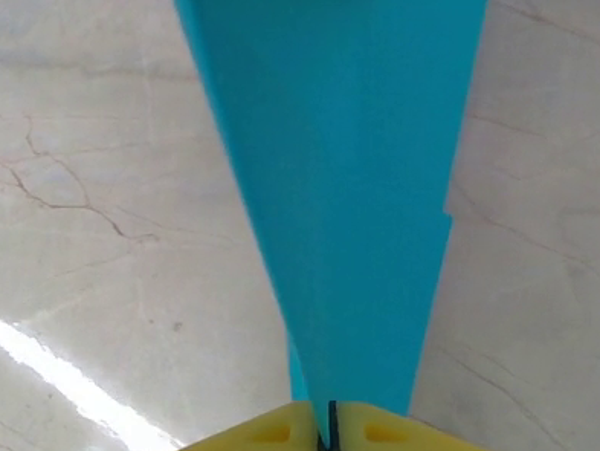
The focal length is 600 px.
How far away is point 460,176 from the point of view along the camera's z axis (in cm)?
14.1

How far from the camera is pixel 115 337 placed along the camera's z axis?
14.8 cm

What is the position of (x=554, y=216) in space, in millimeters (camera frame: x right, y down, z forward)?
(60, -2, 138)

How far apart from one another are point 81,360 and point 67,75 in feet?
0.234

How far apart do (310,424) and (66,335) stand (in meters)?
0.090

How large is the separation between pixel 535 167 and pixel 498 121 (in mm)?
14

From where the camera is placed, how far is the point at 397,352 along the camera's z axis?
0.445ft

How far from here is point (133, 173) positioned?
0.150m

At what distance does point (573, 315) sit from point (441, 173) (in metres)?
0.045

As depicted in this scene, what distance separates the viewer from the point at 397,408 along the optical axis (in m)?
0.137

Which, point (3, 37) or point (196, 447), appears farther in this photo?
point (3, 37)

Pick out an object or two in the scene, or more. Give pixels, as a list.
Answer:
- paper (342, 188)

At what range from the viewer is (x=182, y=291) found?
147mm

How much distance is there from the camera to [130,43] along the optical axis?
0.500 ft

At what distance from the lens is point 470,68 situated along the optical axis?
141mm

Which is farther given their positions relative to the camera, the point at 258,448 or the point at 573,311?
the point at 573,311

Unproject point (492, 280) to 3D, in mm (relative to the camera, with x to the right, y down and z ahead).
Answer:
(45, 13, 139)

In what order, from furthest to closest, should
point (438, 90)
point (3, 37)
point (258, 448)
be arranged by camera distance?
point (3, 37) > point (438, 90) > point (258, 448)
